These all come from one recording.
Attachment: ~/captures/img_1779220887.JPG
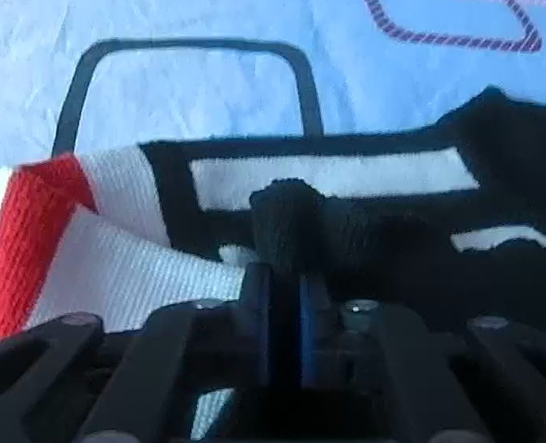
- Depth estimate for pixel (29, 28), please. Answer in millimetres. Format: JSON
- {"value_mm": 261}
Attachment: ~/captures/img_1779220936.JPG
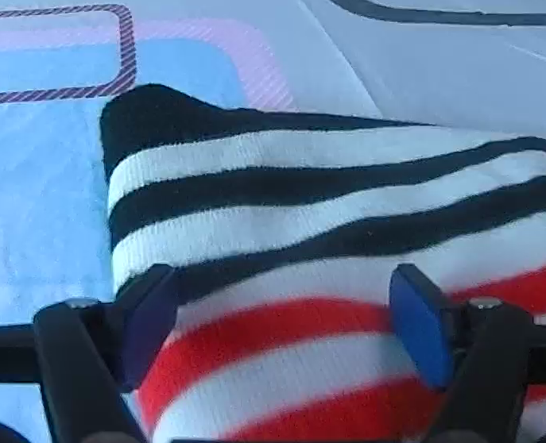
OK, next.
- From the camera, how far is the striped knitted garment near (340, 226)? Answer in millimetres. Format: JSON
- {"value_mm": 191}
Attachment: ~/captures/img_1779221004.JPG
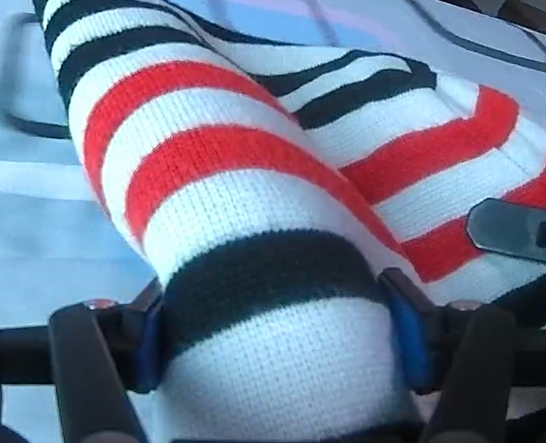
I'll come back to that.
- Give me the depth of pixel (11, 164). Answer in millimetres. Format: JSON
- {"value_mm": 261}
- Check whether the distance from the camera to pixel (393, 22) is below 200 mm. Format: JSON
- {"value": false}
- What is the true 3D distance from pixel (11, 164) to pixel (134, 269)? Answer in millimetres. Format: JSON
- {"value_mm": 79}
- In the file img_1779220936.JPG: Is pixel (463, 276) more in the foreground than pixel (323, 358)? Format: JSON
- {"value": false}
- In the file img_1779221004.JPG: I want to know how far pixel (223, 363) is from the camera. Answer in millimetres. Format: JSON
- {"value_mm": 116}
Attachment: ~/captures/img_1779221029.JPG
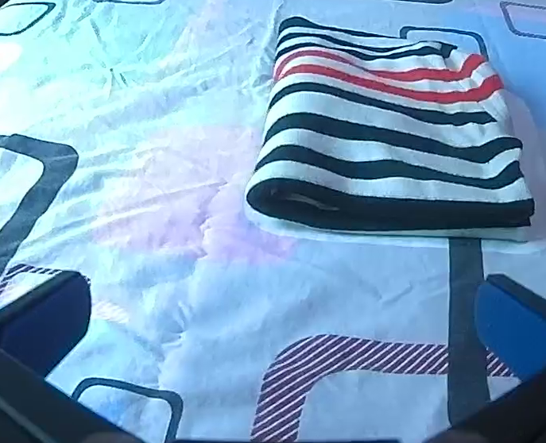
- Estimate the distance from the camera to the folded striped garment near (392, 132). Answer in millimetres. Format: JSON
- {"value_mm": 452}
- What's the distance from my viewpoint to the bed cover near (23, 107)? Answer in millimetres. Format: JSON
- {"value_mm": 542}
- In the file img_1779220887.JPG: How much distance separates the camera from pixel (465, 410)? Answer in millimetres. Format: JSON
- {"value_mm": 69}
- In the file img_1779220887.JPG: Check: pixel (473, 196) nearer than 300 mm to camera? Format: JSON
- {"value": true}
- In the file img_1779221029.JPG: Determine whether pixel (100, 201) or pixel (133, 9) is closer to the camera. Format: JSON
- {"value": "pixel (100, 201)"}
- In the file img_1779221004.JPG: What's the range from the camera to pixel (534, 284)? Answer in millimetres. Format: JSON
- {"value_mm": 180}
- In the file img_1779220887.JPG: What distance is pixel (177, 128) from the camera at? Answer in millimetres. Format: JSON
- {"value_mm": 229}
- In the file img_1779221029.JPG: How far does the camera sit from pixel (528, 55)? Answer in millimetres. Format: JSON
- {"value_mm": 649}
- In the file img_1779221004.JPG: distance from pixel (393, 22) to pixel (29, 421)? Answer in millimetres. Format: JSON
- {"value_mm": 494}
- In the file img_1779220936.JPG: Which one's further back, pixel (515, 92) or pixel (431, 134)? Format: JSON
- {"value": "pixel (515, 92)"}
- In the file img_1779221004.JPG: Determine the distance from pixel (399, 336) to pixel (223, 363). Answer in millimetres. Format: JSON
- {"value_mm": 38}
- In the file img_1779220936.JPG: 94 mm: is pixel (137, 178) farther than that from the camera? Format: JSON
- {"value": true}
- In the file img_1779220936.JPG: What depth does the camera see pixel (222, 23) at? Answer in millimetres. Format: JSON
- {"value_mm": 363}
